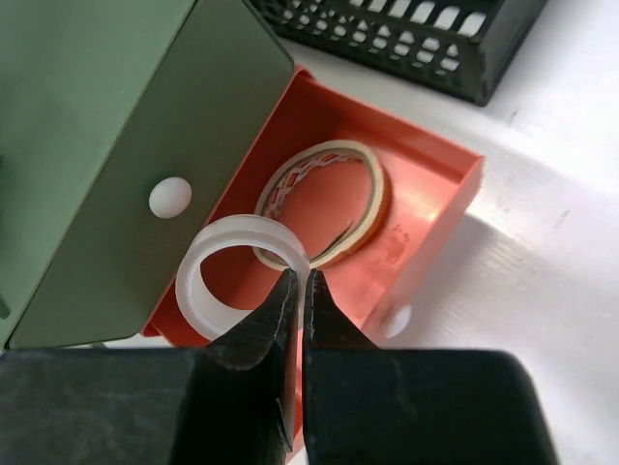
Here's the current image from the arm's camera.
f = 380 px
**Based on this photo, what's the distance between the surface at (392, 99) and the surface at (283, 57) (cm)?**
about 17.0 cm

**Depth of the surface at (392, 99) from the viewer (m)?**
about 0.344 m

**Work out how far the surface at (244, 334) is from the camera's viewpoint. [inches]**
about 3.3 in

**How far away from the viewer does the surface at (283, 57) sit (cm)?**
about 20.1 cm

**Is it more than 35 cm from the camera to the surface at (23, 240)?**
no

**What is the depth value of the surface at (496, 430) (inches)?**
about 1.1 in

